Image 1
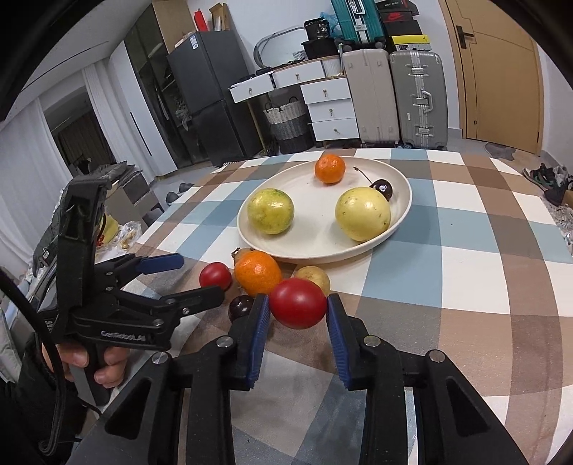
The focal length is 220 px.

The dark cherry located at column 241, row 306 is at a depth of 15.9 cm.
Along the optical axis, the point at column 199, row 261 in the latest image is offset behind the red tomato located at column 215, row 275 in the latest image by 6.3 cm.
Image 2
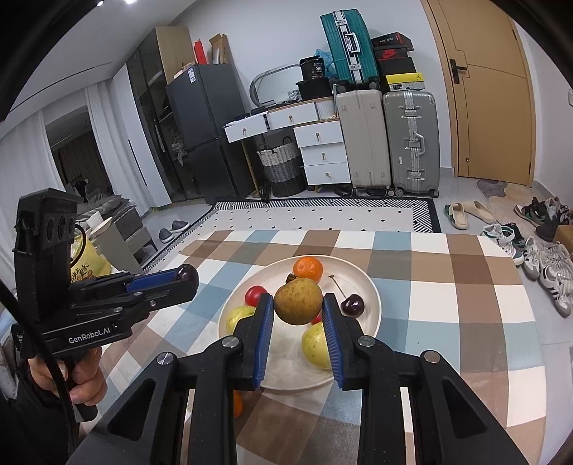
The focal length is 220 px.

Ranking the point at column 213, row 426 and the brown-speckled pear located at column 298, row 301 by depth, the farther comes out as the brown-speckled pear located at column 298, row 301.
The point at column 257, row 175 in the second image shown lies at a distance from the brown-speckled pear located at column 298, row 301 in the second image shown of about 203.5 cm.
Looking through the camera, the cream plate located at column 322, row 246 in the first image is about 21.1 cm away.
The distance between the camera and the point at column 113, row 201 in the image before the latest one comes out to 89.7 cm.
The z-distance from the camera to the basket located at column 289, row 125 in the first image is 155.1 cm.
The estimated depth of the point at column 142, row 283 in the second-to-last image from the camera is 25.7 cm.
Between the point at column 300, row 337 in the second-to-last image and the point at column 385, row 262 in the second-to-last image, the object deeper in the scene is the point at column 385, row 262 in the second-to-last image.
